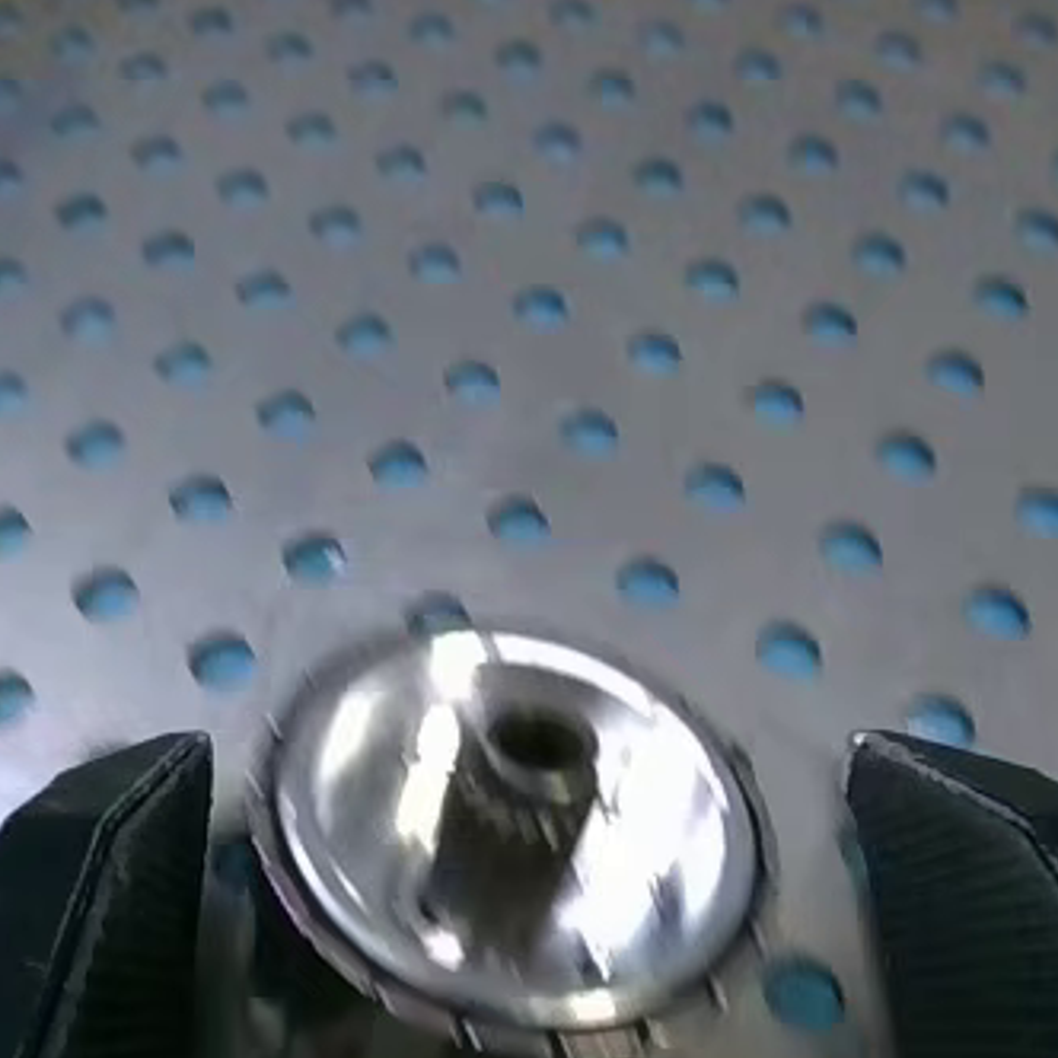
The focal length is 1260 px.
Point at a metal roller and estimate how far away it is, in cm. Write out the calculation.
Position in the image: (514, 849)
Opposite edges: (252, 810), (718, 1009)
Apparent size = sqrt((718 - 252)^2 + (1009 - 810)^2) = 507 px
True size ≈ 3.3 cm
Distance from the camera = focal length * true size / apparent size = 1260 * 3.3 / 507 = 8.2 cm
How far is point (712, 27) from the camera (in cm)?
20.0
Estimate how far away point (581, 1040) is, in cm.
7.8
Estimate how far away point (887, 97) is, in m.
0.19
